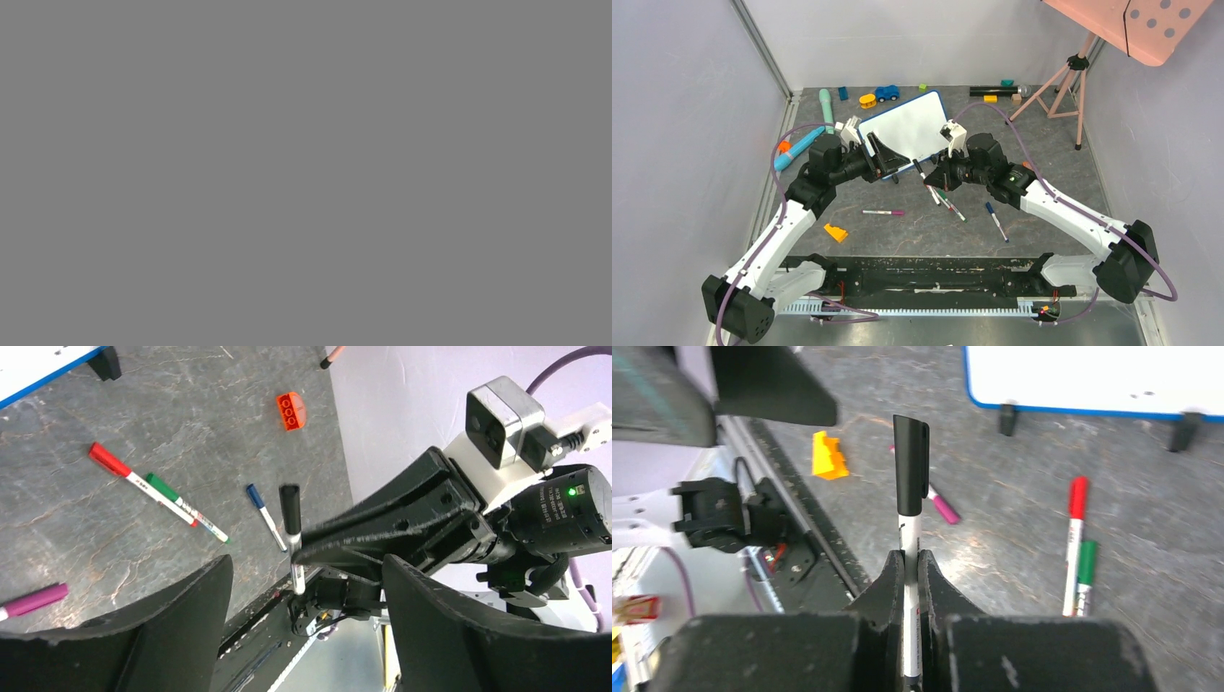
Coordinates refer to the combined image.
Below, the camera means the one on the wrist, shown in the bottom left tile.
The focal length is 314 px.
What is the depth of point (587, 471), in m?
0.213
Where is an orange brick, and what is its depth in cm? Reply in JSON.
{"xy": [292, 411], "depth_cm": 56.6}
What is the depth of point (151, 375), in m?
0.362
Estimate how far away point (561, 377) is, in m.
0.590
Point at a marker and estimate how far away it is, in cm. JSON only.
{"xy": [291, 515], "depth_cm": 18.8}
